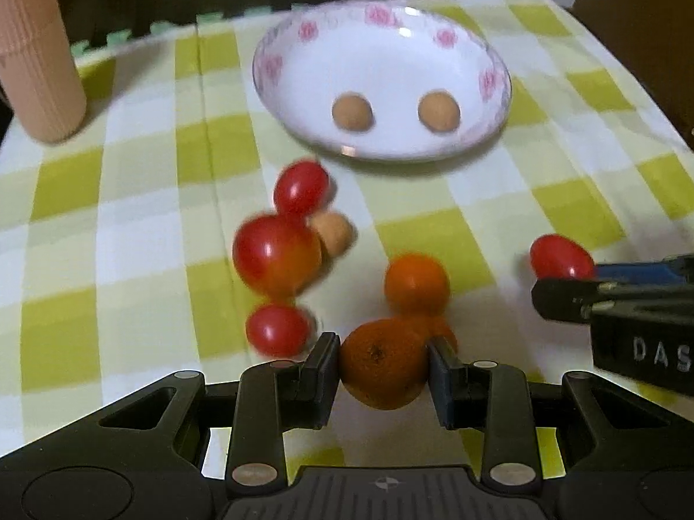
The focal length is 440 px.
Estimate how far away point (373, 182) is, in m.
0.273
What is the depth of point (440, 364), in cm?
12.1
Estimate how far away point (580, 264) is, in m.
0.194
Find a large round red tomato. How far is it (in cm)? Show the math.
Pixel: (275, 251)
Endpoints: (234, 237), (318, 273)
Apparent span = sqrt((318 - 234)**2 + (273 - 237)**2) = 91 px
True span ~ 4.4 cm
Distance = focal length * true span / apparent span = 440 * 4.4 / 91 = 21.3 cm
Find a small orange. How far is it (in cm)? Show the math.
Pixel: (415, 281)
Endpoints: (384, 284), (449, 284)
Apparent span = 449 - 384 = 65 px
True span ~ 3.2 cm
Distance = focal length * true span / apparent span = 440 * 3.2 / 65 = 21.7 cm
